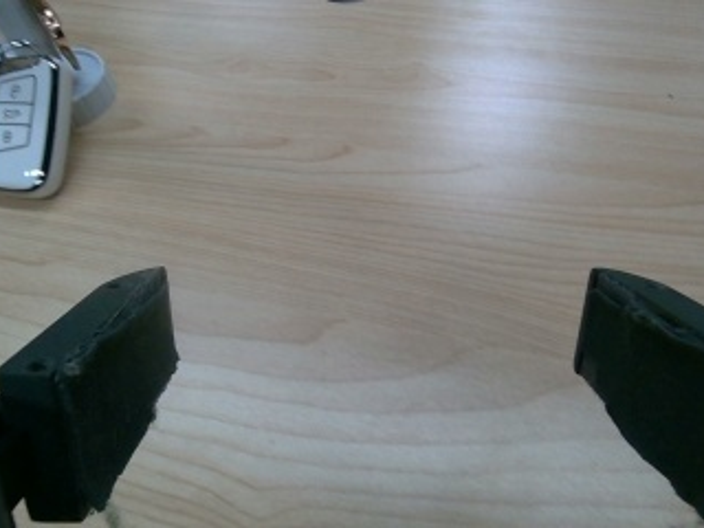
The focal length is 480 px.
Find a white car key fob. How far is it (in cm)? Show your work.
Position in the image: (27, 113)
Endpoints: (17, 194), (34, 58)
Size in pixels = √((34 - 17)² + (194 - 58)²) = 137 px
Physical size ≈ 6.6 cm
Depth = focal length · physical size / size in pixels = 480 · 6.6 / 137 = 23.1 cm
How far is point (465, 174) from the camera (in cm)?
22.9
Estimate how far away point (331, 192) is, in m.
0.228
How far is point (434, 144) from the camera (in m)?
0.243
